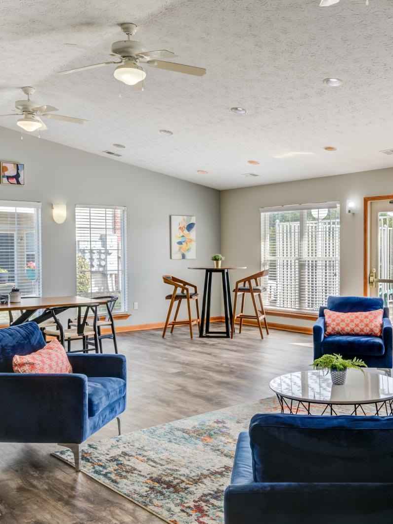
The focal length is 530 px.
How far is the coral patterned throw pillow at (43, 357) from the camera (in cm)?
336.5
